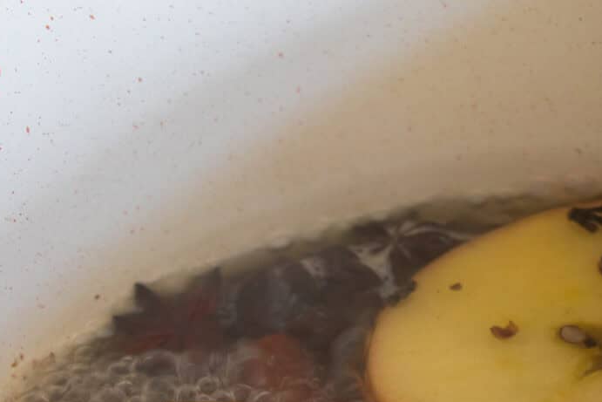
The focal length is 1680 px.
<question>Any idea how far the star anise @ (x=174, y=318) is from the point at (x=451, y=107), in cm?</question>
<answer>6.2</answer>
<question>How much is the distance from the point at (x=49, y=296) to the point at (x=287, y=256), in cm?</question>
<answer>4.1</answer>
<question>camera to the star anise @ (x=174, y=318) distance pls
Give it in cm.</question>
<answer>27.7</answer>
